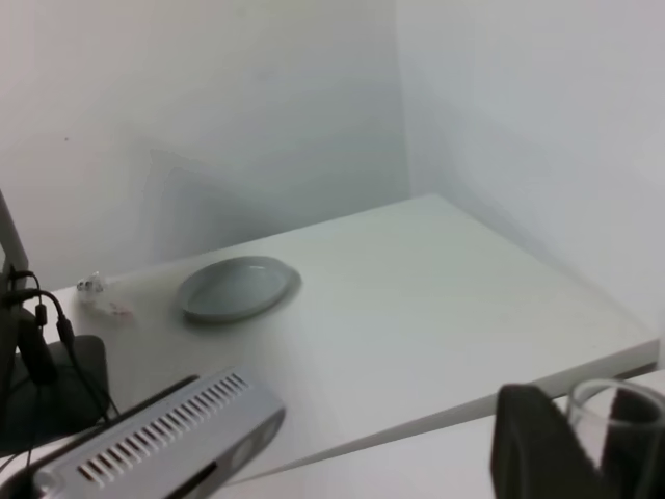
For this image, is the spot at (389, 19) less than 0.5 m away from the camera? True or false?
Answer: false
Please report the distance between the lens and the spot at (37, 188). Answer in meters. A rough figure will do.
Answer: 1.11 m
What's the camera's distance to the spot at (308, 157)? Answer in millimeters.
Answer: 1133 mm
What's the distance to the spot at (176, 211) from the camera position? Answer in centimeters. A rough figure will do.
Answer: 116 cm
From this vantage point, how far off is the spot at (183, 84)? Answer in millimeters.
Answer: 1055 mm
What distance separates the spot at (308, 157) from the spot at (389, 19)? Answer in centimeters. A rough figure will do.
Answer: 26 cm
